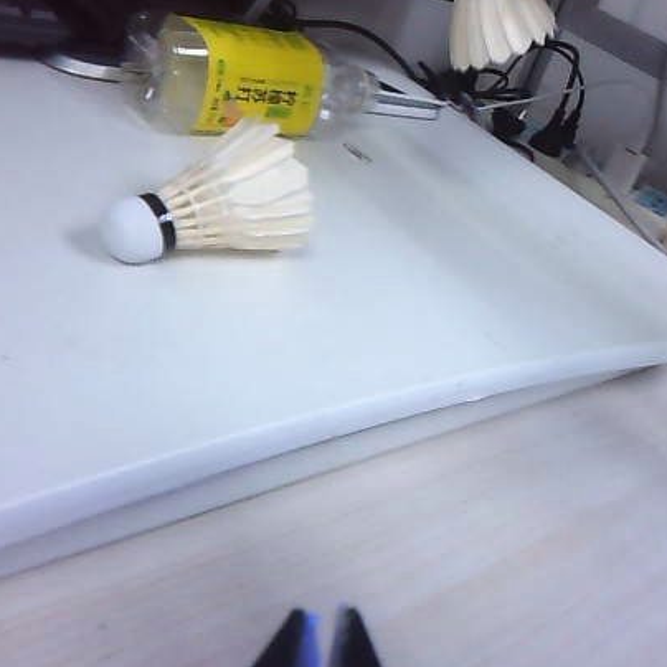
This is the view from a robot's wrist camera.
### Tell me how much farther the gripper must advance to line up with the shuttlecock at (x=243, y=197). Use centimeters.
About 25 cm along the axis.

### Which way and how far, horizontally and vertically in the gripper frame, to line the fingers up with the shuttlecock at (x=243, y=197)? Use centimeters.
It's 6 cm left and 3 cm down in the gripper's frame.

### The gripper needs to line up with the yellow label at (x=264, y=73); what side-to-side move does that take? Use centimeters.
8 cm left, approximately.

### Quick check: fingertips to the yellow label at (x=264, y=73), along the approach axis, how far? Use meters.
Something like 0.40 m.

